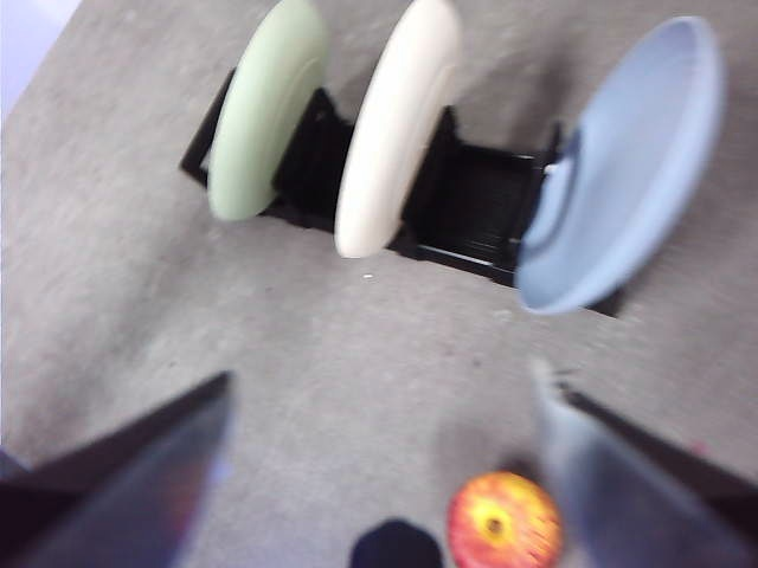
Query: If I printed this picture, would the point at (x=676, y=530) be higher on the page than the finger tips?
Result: No.
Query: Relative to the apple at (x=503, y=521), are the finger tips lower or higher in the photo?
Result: Higher.
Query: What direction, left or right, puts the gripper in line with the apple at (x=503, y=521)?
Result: Right.
